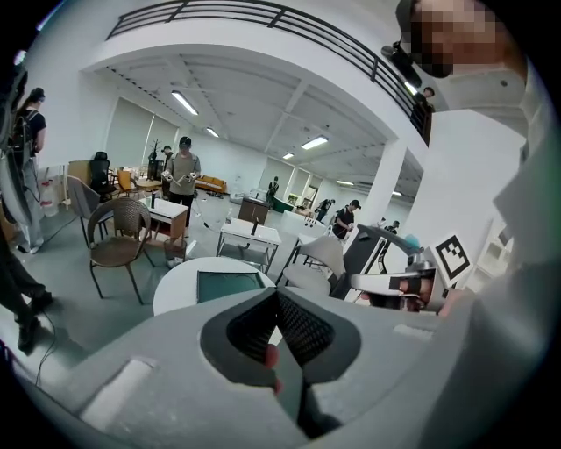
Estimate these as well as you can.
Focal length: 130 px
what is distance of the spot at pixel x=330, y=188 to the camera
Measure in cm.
about 484.5 centimeters
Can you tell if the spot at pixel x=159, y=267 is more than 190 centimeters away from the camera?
no
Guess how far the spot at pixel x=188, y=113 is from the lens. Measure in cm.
about 315.6 centimeters
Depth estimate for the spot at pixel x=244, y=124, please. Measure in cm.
about 341.5 centimeters
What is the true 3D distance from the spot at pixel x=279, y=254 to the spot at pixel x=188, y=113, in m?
about 5.250 meters
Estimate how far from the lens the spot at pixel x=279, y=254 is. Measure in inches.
about 108.1 inches
